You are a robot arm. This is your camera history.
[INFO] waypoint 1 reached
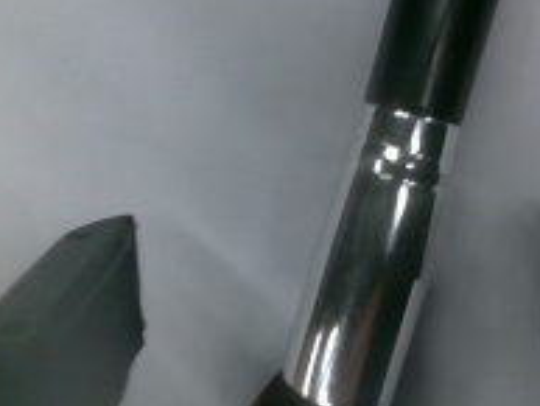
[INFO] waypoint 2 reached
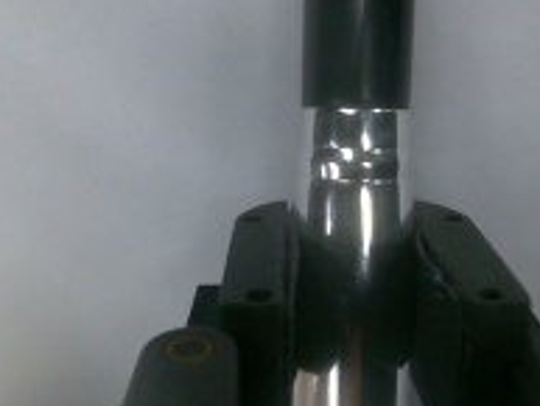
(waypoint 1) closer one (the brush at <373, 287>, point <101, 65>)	brush at <373, 287>
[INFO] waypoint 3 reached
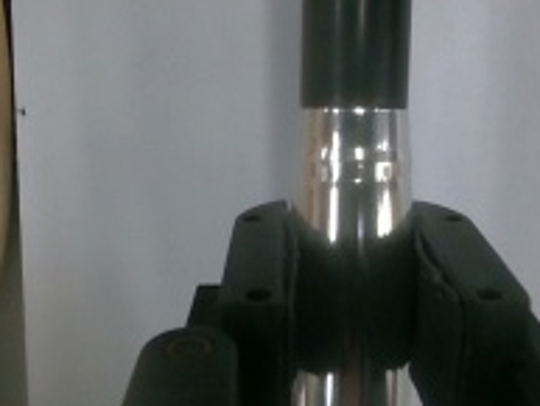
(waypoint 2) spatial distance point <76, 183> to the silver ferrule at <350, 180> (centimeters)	6.0
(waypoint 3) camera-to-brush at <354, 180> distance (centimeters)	7.4
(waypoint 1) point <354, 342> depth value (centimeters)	10.1
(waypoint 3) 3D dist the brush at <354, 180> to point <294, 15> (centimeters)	10.1
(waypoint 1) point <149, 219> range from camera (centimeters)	12.4
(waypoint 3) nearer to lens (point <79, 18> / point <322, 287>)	point <322, 287>
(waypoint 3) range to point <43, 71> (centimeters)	17.7
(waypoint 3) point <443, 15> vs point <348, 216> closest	point <348, 216>
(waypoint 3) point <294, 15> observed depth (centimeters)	16.3
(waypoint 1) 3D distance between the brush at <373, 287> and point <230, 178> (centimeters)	3.7
